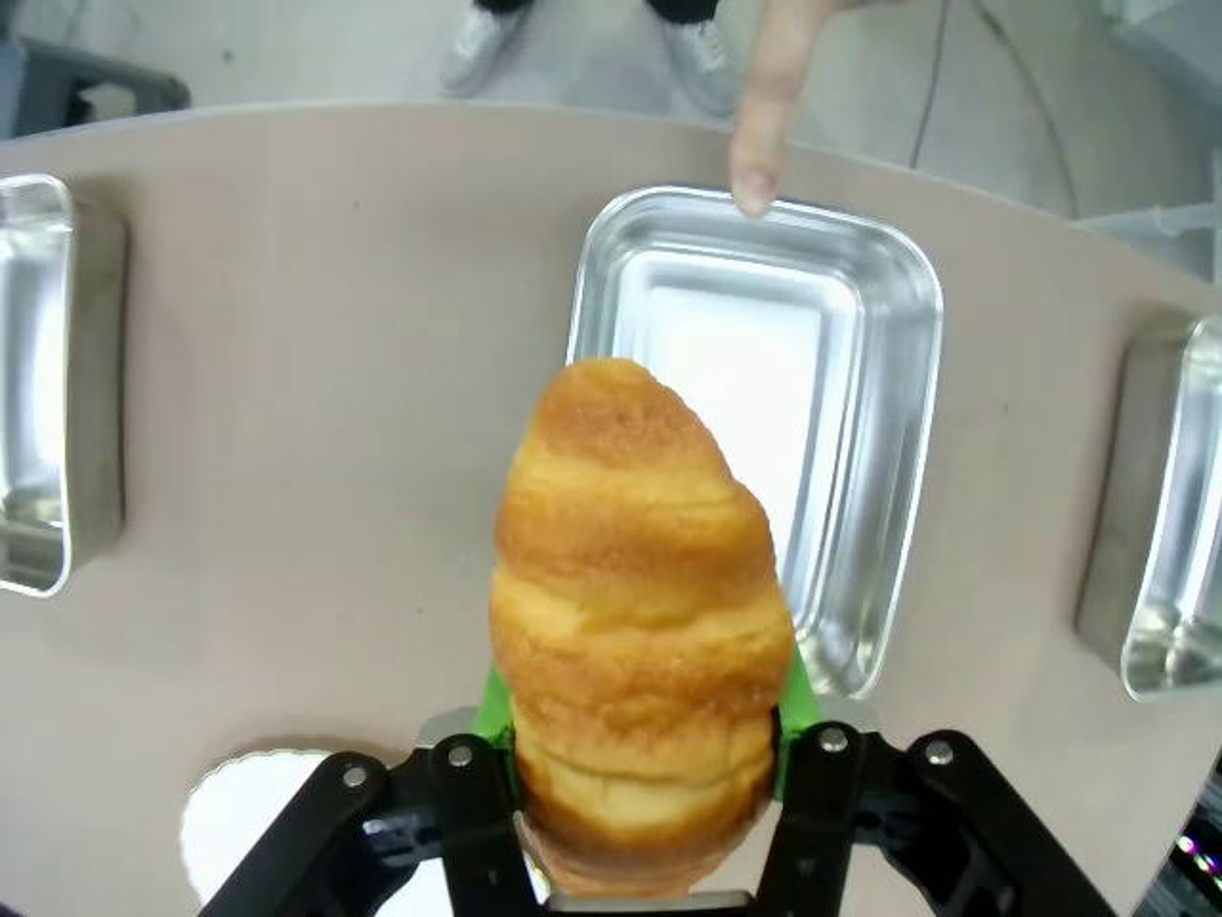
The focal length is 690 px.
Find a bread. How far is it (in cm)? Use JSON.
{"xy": [642, 629], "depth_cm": 10.4}
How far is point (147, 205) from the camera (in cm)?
25.6
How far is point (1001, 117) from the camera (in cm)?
107.2
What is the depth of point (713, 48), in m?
0.989
